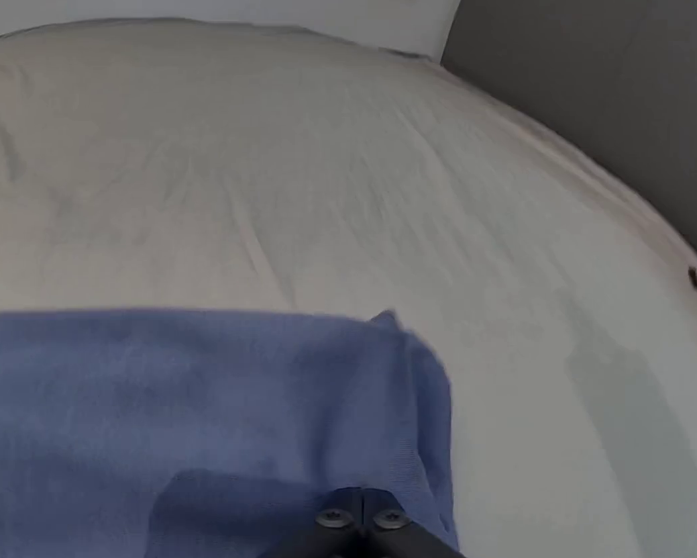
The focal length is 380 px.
[request] How far does the camera sit from the surface at (x=547, y=76)? Give it in centimetres.
[reply] 79.3
[request] The shirt near (x=87, y=448) vs the surface at (x=229, y=31): is the first one farther from the camera? Reply YES or NO.
[reply] NO.
[request] Which is the more distant of the surface at (x=563, y=379) and the surface at (x=658, y=163)?
[reply] surface at (x=658, y=163)
[request] Could you figure out which of the surface at (x=184, y=516) and the surface at (x=389, y=8) is farther away?
[reply] surface at (x=389, y=8)
[request] Can you tell how far the surface at (x=476, y=75) is from the camera? Give it in centimetres.
[reply] 104.9
